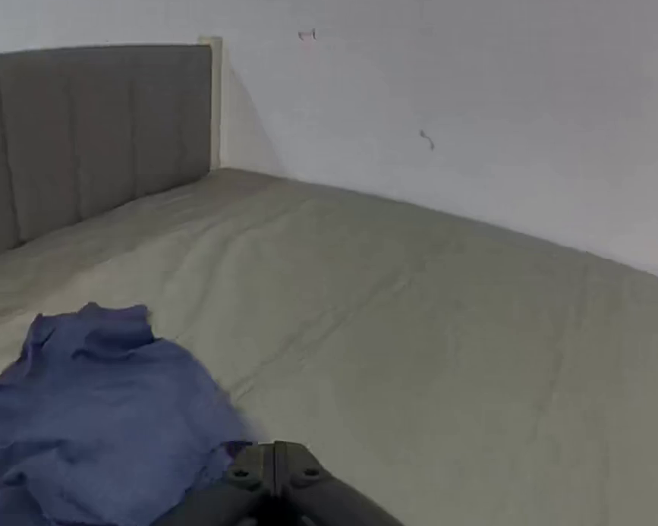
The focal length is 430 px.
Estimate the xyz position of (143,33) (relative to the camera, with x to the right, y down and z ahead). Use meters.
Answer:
(-0.561, -0.729, 1.143)

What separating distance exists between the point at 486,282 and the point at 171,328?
50.7 cm

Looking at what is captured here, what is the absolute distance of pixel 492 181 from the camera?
96.6 centimetres

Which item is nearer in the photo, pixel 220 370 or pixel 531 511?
pixel 531 511

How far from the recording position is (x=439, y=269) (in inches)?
28.81

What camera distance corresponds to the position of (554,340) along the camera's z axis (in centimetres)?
57.0

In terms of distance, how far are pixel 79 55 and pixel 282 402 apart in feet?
2.412

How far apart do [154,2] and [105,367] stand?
116.9cm

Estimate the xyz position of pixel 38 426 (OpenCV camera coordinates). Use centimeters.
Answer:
(-25.7, 14.8, 30.8)

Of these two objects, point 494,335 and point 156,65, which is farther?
point 156,65

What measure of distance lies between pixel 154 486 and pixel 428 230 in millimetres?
735

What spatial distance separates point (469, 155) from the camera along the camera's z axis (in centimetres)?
96.6

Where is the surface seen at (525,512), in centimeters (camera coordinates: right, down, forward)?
(18.0, 21.5, 31.7)

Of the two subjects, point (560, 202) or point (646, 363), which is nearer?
point (646, 363)

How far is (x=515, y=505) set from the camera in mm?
325

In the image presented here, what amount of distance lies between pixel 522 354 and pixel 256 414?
13.96 inches

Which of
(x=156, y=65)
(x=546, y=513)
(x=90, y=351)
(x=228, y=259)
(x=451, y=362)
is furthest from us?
(x=156, y=65)

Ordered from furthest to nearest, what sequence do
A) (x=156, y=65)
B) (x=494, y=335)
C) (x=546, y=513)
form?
(x=156, y=65) → (x=494, y=335) → (x=546, y=513)

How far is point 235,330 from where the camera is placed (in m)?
0.510

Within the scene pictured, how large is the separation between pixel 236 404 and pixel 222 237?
1.333 ft

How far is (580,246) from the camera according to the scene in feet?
3.063

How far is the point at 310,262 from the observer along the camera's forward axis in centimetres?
70.1

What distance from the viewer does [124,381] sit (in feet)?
1.299
